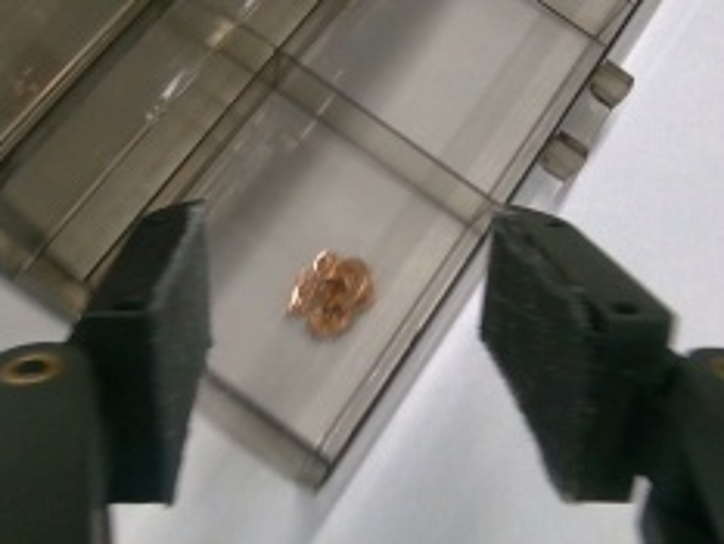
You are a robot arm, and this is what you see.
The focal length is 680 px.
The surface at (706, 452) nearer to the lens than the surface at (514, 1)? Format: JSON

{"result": true}

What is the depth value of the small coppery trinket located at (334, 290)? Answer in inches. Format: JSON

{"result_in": 6.7}

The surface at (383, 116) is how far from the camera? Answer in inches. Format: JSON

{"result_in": 7.3}

